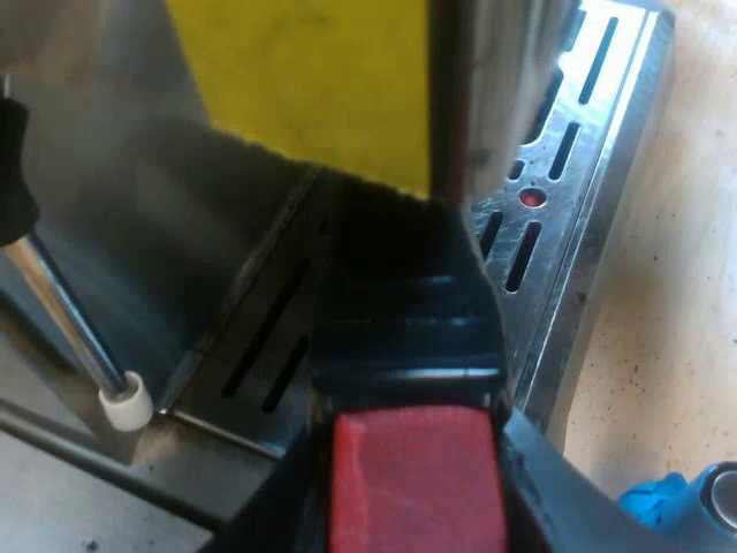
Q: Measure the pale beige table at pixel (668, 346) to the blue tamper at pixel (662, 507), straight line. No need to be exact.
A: Between the pale beige table at pixel (668, 346) and the blue tamper at pixel (662, 507), the distance is 0.09 m.
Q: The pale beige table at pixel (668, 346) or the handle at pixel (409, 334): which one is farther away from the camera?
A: Of the two, the pale beige table at pixel (668, 346) and the handle at pixel (409, 334), the farther is the pale beige table.
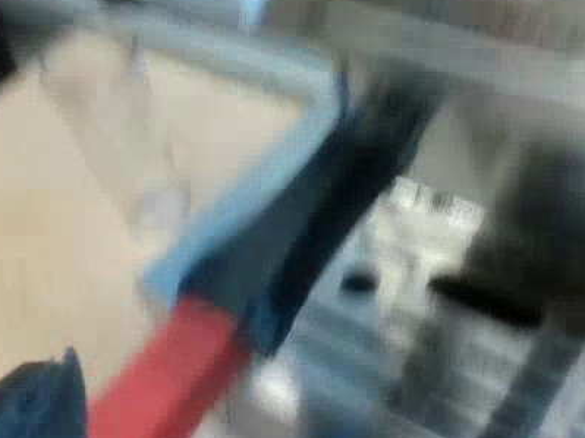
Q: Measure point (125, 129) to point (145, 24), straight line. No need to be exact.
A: Between point (125, 129) and point (145, 24), the distance is 0.23 m.
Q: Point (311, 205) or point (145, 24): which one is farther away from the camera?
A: Of the two, point (311, 205) and point (145, 24), the farther is point (145, 24).
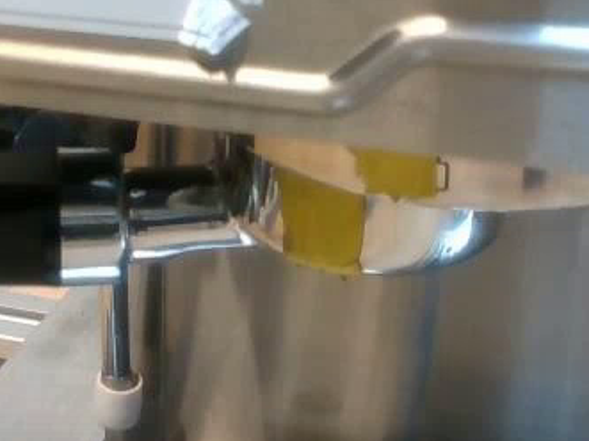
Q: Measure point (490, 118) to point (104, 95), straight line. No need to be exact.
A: Between point (490, 118) and point (104, 95), the distance is 0.05 m.
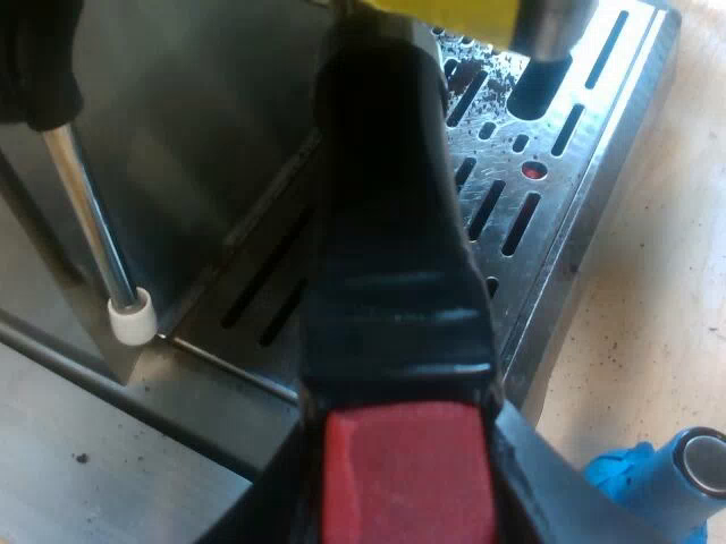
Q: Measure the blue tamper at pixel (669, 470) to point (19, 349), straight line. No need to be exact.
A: Between the blue tamper at pixel (669, 470) and point (19, 349), the distance is 0.23 m.
